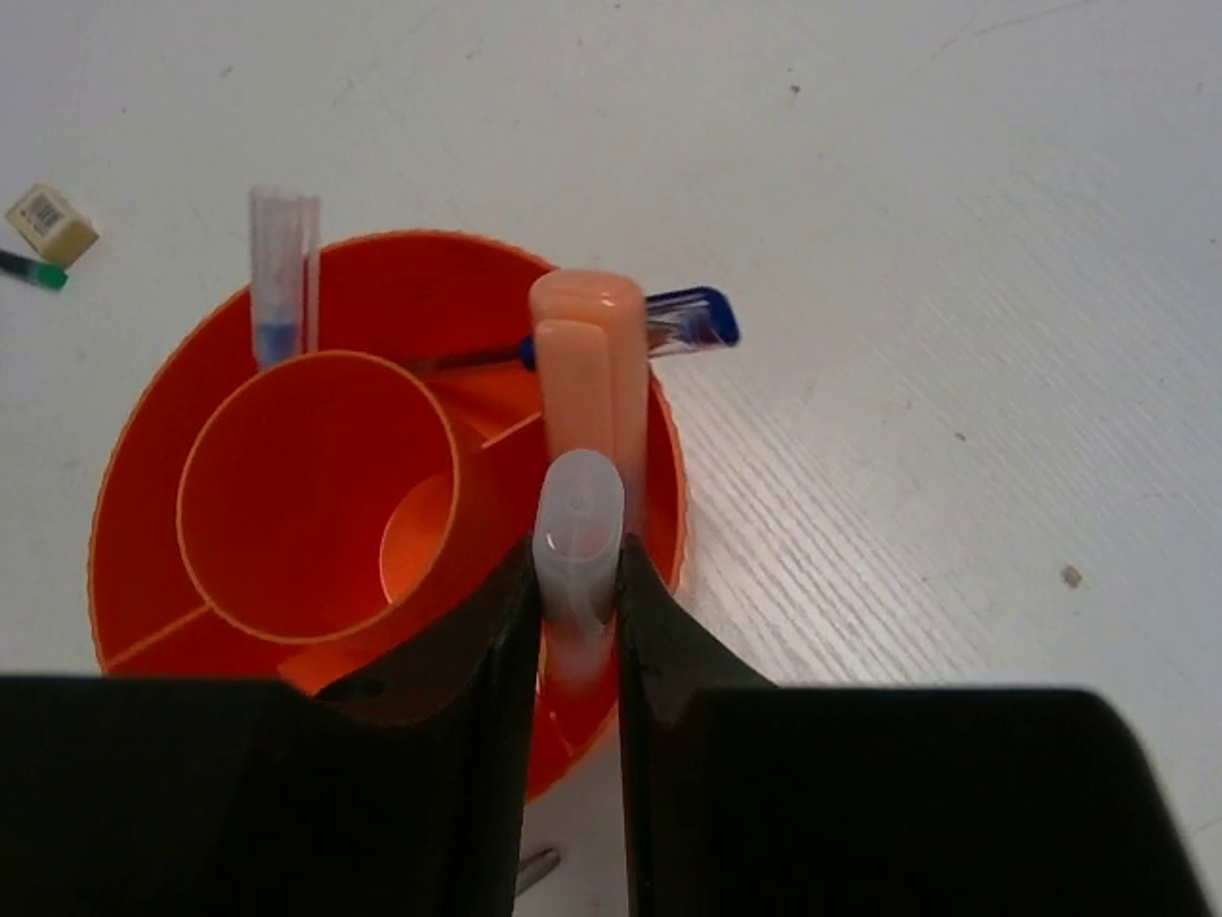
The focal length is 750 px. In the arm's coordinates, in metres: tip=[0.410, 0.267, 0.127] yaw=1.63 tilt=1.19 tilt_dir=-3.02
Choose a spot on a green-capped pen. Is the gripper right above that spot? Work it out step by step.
Green-capped pen: pixel (44, 276)
Where the gripper would land: (579, 553)
Gap right in the image ~ -0.264 m
Gap up in the image ~ 0.148 m
Image right, in the arm's axes = (cos(yaw), sin(yaw)) = (cos(1.63), sin(1.63)) = (-0.059, 0.998)
Image up, in the arm's axes = (-sin(yaw), cos(yaw)) = (-0.998, -0.059)
Move = gap right * image right + gap up * image up = -0.264 * (-0.059, 0.998) + 0.148 * (-0.998, -0.059) = (-0.132, -0.272) m
New position = tip + move = (0.410, 0.267) + (-0.132, -0.272) = (0.278, -0.005) m
Length of the move = sqrt((-0.132)**2 + (-0.272)**2) = 0.302 m
Lined up (within 0.02 m)? 0.302 >= 0.02, so no
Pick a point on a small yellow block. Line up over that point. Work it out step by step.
Small yellow block: pixel (44, 218)
Where the gripper would land: (579, 553)
Gap right in the image ~ -0.261 m
Gap up in the image ~ 0.171 m
Image right, in the arm's axes = (cos(yaw), sin(yaw)) = (cos(1.63), sin(1.63)) = (-0.059, 0.998)
Image up, in the arm's axes = (-sin(yaw), cos(yaw)) = (-0.998, -0.059)
Move = gap right * image right + gap up * image up = -0.261 * (-0.059, 0.998) + 0.171 * (-0.998, -0.059) = (-0.155, -0.271) m
New position = tip + move = (0.410, 0.267) + (-0.155, -0.271) = (0.255, -0.004) m
Length of the move = sqrt((-0.155)**2 + (-0.271)**2) = 0.312 m
Lined up to begin with (within 0.02 m)? 0.312 >= 0.02, so no
